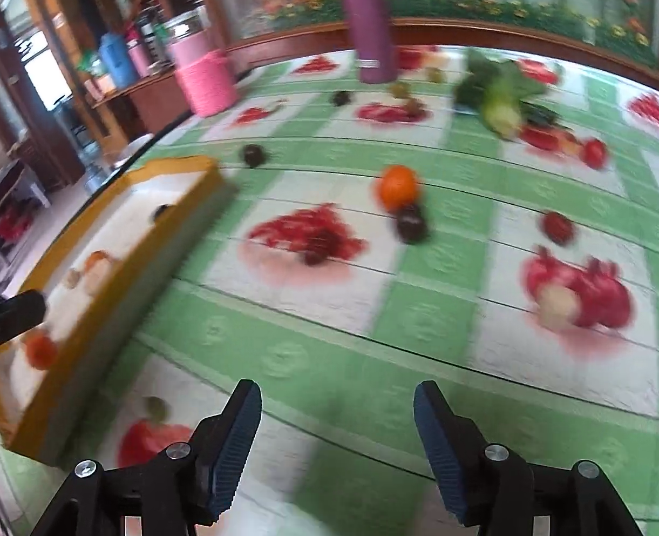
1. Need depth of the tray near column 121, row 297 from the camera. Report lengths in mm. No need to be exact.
200
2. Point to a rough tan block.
not in view
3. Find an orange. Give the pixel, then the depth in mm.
column 397, row 186, 215mm
